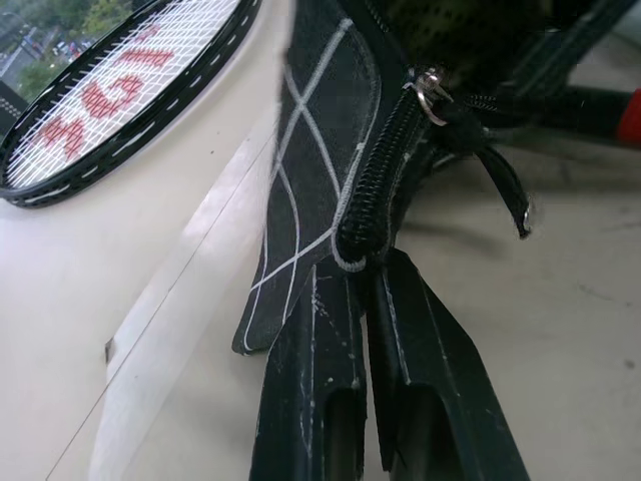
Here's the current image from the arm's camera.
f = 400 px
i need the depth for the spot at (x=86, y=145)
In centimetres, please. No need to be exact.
33 centimetres
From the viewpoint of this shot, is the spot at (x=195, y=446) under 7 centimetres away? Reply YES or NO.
NO
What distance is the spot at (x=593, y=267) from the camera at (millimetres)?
131 millimetres
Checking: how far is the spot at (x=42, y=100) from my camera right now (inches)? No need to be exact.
16 inches
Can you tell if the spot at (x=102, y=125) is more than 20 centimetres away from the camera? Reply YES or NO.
YES
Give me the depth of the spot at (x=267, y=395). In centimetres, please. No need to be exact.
6 centimetres
